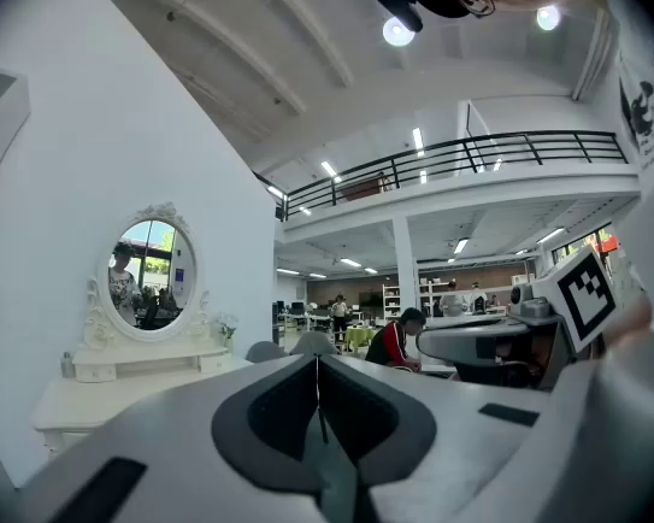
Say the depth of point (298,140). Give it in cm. about 433.2 centimeters
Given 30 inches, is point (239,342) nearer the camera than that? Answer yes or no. no
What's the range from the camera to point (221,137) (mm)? about 1153 millimeters
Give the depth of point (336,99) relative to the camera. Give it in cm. about 332.0 centimeters
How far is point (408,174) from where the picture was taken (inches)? about 130.5 inches
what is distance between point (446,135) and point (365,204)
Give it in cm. about 320.0 centimeters
